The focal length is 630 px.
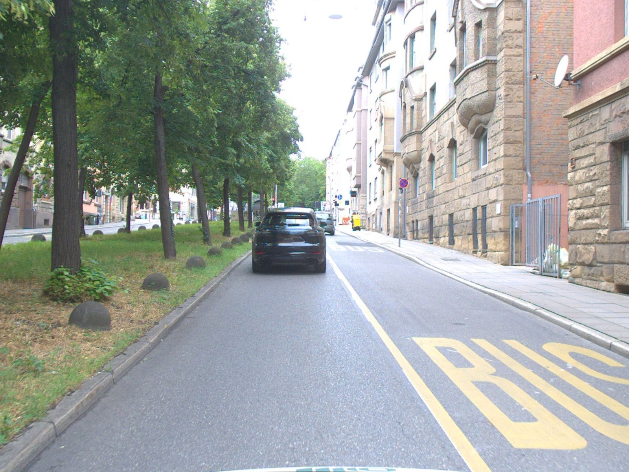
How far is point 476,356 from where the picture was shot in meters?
7.39

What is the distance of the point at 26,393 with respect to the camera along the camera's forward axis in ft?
16.8

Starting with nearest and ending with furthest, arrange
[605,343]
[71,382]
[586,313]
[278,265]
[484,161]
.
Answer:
[71,382] → [605,343] → [586,313] → [278,265] → [484,161]

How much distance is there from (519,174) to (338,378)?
50.0ft

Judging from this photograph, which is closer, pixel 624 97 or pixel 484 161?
pixel 624 97

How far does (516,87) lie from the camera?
19909mm

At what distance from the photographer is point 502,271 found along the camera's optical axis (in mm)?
17210

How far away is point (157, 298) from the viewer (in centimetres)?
1021

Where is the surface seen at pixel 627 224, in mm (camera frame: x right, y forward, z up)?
(6409, 13017, 237)

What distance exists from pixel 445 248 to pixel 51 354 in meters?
21.4

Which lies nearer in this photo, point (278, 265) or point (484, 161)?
point (278, 265)

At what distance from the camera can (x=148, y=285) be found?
11.4m

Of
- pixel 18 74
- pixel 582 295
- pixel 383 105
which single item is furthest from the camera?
pixel 383 105

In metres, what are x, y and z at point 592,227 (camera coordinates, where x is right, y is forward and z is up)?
(6.16, 14.08, 0.19)

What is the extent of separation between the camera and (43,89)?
16.6m

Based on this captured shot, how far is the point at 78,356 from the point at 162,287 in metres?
4.89

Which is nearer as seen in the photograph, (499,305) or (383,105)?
(499,305)

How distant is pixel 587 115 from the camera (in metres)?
14.3

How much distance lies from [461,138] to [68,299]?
62.9 feet

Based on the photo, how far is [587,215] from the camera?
14215 millimetres

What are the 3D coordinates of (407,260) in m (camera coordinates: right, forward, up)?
(3.22, 21.98, -0.80)

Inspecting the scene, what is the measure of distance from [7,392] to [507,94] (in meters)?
18.0

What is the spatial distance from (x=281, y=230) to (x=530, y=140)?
9009mm
